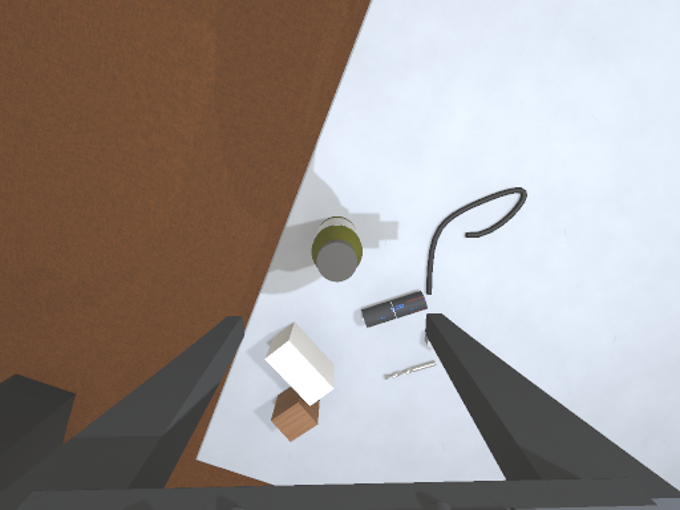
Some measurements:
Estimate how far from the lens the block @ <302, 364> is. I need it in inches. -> Roughly 13.2 in
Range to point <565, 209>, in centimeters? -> Roughly 34.7 cm
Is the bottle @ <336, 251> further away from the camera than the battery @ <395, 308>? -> Nope
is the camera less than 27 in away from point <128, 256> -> Nope
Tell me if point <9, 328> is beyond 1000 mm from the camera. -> Yep
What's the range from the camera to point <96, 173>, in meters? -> Roughly 1.250 m
